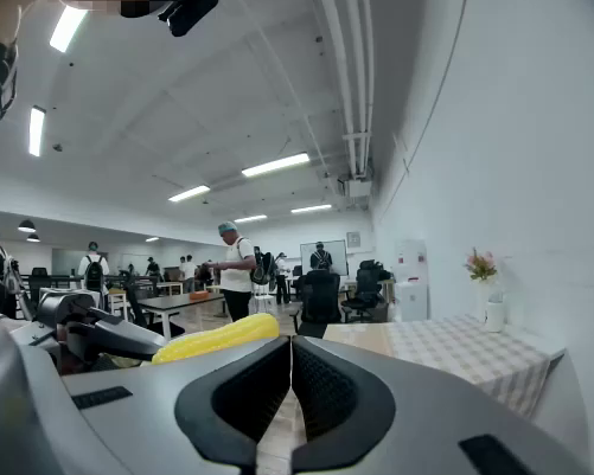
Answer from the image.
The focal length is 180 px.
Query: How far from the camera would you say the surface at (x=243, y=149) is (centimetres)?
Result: It's 332.1 cm away.
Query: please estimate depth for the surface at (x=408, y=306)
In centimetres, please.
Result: 152.6 cm from the camera.
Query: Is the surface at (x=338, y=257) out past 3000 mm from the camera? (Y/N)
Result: Y
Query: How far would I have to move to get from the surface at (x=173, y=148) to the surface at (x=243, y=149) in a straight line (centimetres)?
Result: Roughly 140.8 cm in a straight line.
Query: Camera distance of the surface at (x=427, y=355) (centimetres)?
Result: Around 44.8 cm.
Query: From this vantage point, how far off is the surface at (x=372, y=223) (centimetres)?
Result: The depth is 498.7 cm.
